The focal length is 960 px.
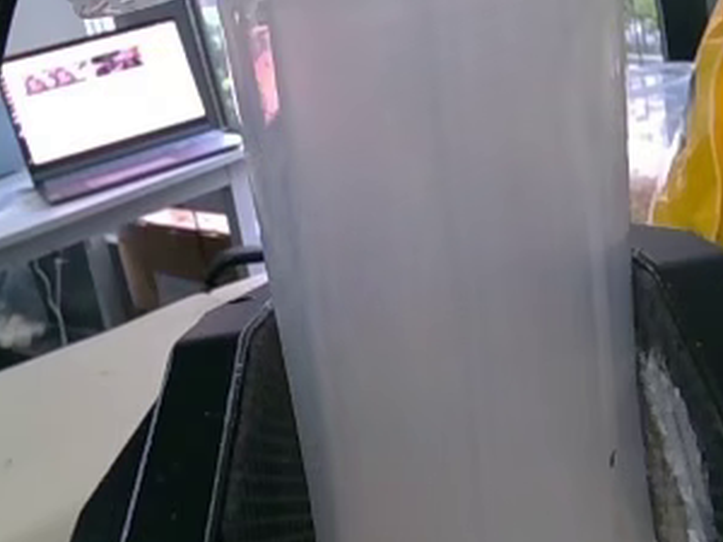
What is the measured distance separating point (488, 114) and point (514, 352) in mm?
20

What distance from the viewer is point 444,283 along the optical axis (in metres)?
0.078

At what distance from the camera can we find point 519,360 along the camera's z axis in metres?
0.080

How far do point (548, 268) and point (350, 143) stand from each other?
19 millimetres

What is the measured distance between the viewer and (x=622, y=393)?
83 millimetres

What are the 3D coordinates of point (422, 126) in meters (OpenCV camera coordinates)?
(0.005, -0.012, 0.076)

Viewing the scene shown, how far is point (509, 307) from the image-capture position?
3.10 inches

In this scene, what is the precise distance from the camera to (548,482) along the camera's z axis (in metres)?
0.083

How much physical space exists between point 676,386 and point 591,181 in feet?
0.060

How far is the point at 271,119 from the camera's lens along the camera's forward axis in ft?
0.261

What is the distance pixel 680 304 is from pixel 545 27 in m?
0.024

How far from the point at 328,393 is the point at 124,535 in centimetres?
2.3

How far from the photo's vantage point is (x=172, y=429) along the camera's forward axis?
73 millimetres

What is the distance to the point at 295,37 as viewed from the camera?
0.250ft

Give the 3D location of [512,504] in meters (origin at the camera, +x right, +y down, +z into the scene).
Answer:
(0.013, 0.020, 0.082)

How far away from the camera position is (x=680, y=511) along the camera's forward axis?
0.249 ft

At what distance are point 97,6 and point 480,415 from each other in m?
0.048

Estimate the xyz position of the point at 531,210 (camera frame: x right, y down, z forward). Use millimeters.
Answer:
(14, -5, 78)
